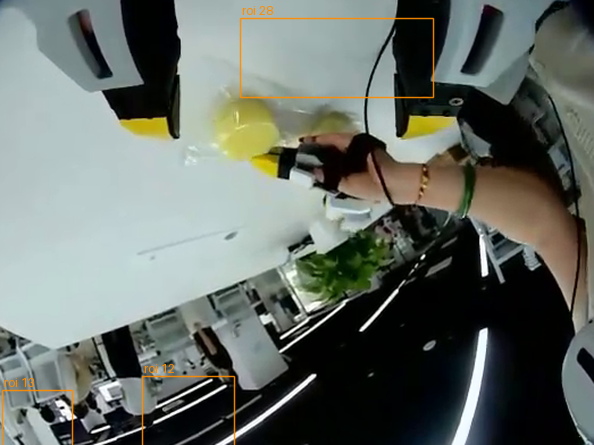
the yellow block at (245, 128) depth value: 246mm
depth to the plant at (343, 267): 854mm
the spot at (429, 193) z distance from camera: 261mm
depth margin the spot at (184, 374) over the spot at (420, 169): 4259mm
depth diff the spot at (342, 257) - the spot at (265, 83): 615mm
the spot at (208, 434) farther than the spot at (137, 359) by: 1515mm
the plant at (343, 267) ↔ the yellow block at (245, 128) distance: 701mm
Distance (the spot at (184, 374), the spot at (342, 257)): 5863mm
